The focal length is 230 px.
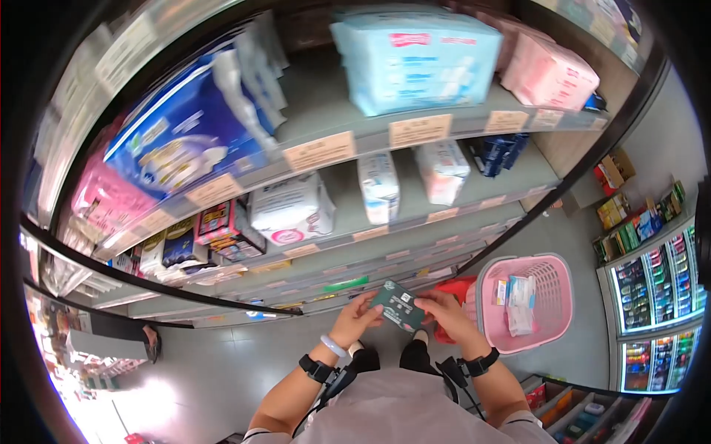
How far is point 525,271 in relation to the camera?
2.461 ft

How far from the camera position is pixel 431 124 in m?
0.173

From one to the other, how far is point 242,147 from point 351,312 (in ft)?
1.105

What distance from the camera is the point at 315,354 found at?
1.138 ft

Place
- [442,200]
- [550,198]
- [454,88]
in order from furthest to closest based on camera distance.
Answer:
[550,198]
[442,200]
[454,88]

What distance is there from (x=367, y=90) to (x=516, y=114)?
0.500 feet

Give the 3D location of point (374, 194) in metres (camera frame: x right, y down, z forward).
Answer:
(0.008, -0.048, 0.285)

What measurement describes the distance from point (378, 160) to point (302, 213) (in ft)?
0.408

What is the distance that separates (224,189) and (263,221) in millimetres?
116

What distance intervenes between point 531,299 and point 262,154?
1.005 meters

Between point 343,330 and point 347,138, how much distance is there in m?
0.322

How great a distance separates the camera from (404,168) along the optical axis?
39.0 centimetres

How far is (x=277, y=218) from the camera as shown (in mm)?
287

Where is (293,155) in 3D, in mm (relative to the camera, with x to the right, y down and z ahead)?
(-60, -62, 169)

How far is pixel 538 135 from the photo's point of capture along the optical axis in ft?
1.292

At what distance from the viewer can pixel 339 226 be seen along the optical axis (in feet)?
1.176

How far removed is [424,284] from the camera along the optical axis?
1.213 m

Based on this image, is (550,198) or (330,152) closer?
(330,152)

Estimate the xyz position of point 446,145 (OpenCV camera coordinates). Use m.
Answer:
(0.116, -0.129, 0.307)

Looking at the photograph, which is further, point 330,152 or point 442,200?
point 442,200

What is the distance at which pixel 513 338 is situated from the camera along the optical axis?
65.3 centimetres

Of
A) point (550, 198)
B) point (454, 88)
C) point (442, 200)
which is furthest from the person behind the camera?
point (550, 198)

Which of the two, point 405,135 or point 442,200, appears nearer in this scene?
point 405,135
